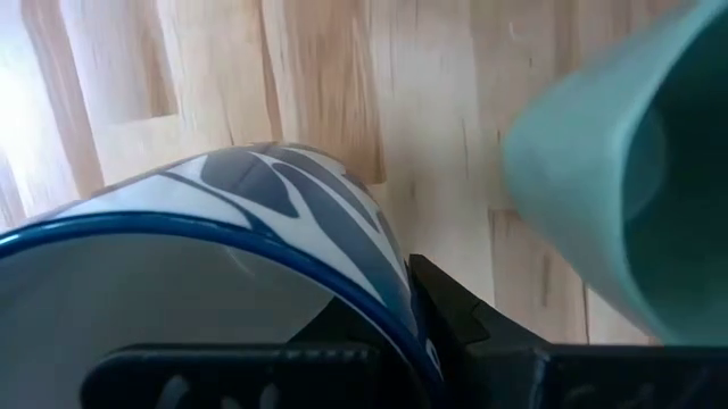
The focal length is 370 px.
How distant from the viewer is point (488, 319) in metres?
0.07

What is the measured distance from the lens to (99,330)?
96 millimetres

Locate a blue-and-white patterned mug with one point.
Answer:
(228, 245)

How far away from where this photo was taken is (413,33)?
0.510 ft

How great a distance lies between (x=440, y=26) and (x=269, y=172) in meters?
0.11

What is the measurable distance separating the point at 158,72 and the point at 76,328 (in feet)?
0.39

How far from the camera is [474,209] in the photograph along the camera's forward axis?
168 millimetres

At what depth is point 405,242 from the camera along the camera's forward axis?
0.564ft

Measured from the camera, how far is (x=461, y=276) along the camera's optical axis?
0.17 m

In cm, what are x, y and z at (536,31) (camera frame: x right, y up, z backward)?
(7.1, 7.4, -15.3)

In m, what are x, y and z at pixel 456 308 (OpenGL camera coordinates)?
(0.018, -0.020, -0.072)

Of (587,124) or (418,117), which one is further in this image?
(418,117)

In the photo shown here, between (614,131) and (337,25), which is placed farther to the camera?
(337,25)

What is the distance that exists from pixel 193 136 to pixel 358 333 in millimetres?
142

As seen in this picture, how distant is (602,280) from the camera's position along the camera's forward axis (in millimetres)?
81

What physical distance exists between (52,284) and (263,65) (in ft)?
0.38

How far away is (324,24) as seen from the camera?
0.16 meters

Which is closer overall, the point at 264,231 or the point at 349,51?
the point at 264,231
